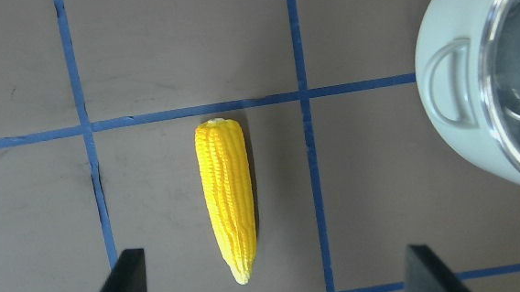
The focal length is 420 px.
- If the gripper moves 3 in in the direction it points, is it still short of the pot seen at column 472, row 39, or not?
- Yes.
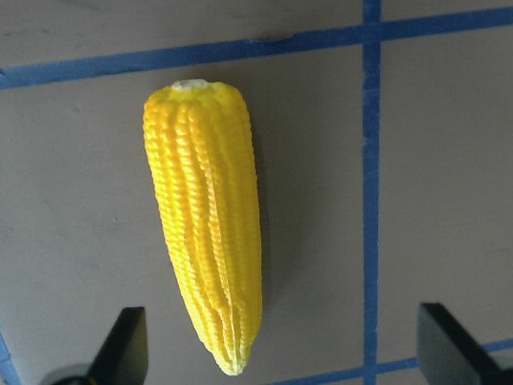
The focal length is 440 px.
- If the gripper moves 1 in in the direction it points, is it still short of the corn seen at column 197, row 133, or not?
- Yes.
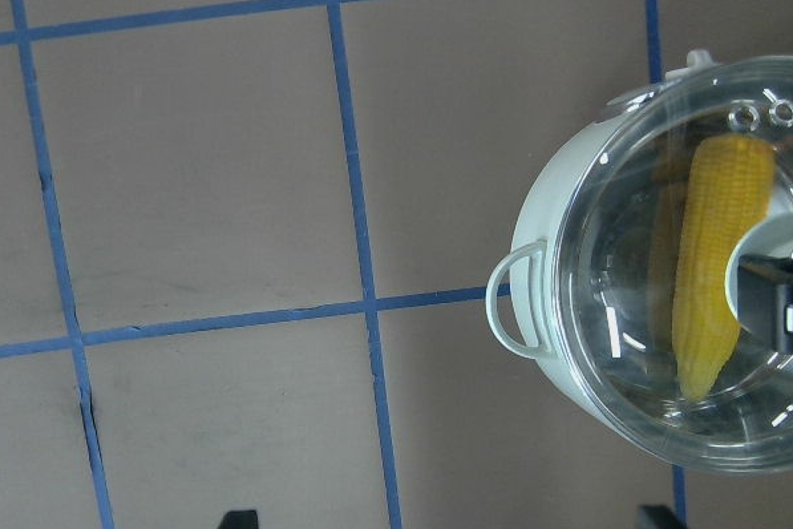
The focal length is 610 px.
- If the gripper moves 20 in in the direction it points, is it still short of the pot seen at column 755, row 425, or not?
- No.
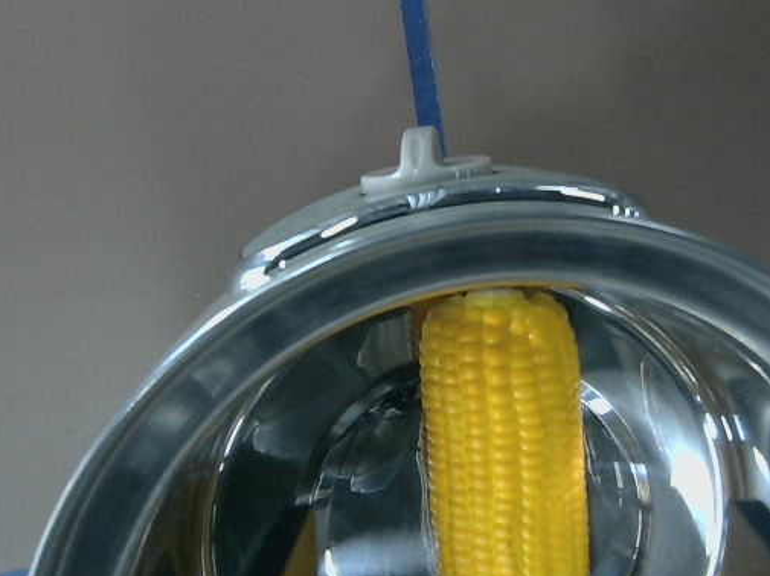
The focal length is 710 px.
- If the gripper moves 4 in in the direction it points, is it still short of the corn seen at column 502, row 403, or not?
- No.
